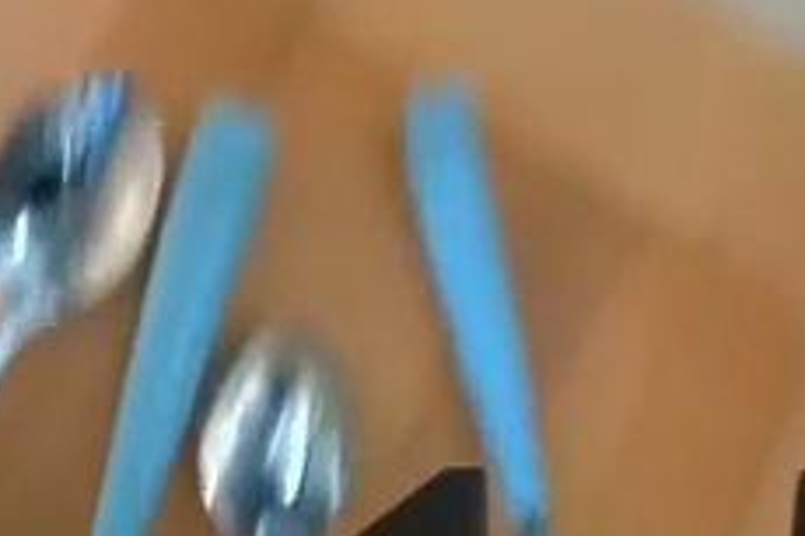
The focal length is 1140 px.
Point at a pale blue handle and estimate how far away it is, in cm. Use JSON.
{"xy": [456, 218], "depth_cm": 23.1}
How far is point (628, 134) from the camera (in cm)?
25.4
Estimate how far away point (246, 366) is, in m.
0.218
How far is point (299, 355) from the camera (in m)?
0.222
